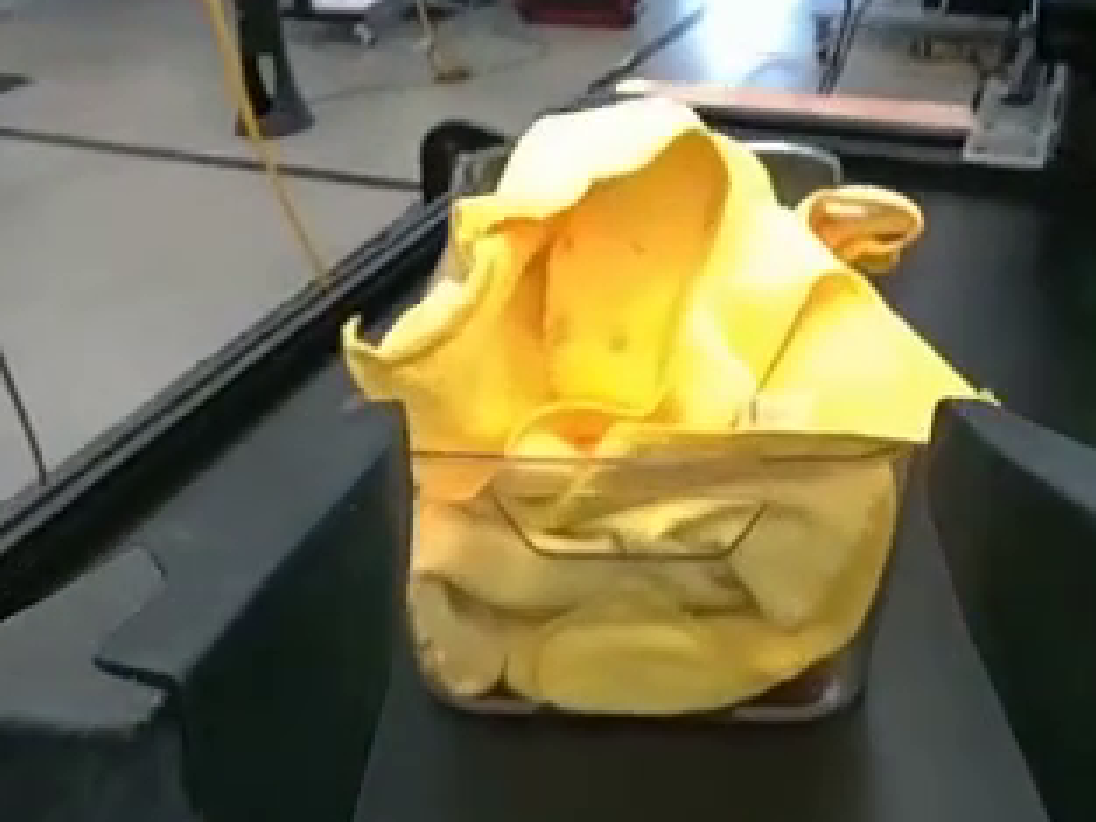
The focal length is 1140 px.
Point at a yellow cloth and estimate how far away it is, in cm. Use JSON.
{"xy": [667, 383], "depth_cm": 31.6}
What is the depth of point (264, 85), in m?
3.573
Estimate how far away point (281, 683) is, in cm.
7.3
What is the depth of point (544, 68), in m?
3.876
